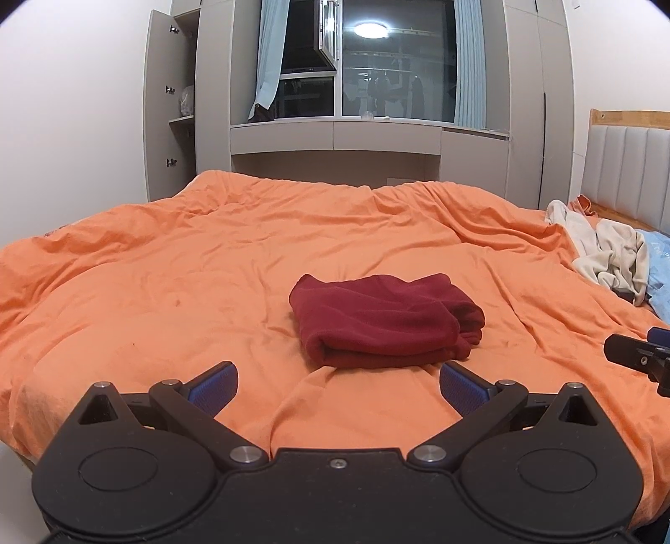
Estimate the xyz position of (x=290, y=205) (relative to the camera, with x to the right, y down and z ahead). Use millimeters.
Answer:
(-198, -342, 1229)

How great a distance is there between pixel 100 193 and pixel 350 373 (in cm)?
192.5

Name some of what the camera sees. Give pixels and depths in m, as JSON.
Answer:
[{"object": "orange duvet", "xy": [168, 268], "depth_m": 0.705}, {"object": "folded dark red garment", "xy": [387, 320], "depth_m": 0.402}]

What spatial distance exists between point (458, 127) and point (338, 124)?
0.792 metres

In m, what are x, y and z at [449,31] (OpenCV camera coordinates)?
(1.057, -2.474, 2.094)

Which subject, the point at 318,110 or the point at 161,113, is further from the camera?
the point at 318,110

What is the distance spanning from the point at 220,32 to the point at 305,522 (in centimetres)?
253.5

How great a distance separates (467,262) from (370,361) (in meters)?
0.571

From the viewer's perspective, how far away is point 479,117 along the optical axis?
2071 millimetres

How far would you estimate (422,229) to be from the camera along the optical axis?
1041 millimetres

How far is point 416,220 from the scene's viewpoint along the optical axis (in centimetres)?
105.7

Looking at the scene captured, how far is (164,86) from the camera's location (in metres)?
1.697

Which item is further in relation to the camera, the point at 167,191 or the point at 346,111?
the point at 346,111

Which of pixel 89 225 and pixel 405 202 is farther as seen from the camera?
pixel 405 202

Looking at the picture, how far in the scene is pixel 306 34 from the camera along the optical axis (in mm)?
1969

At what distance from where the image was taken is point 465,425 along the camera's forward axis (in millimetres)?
71

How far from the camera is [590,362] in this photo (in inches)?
15.30

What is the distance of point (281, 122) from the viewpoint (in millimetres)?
1841
